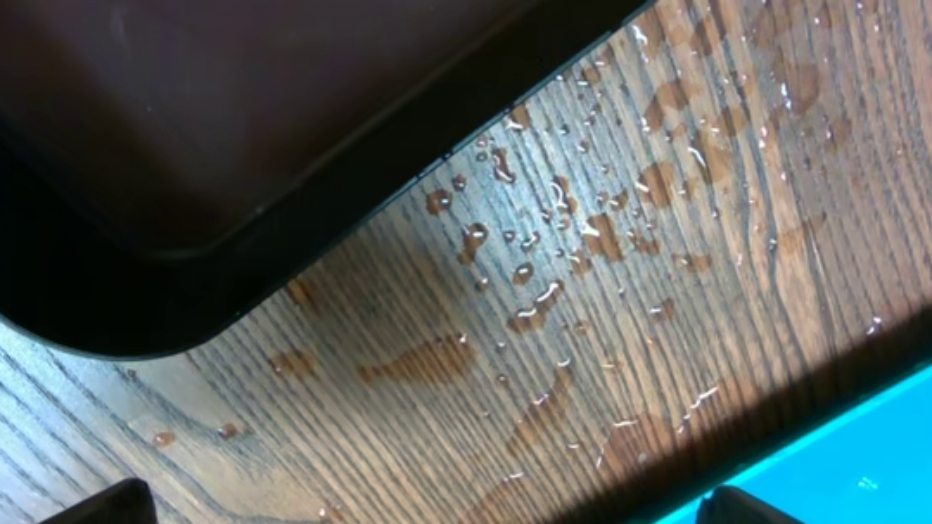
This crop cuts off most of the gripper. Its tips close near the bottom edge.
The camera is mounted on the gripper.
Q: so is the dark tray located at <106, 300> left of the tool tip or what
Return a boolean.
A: True
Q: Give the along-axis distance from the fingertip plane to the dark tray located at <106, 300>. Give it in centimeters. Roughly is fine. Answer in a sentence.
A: For the fingertips to be even with the dark tray located at <106, 300>, the arm must advance 3 cm.
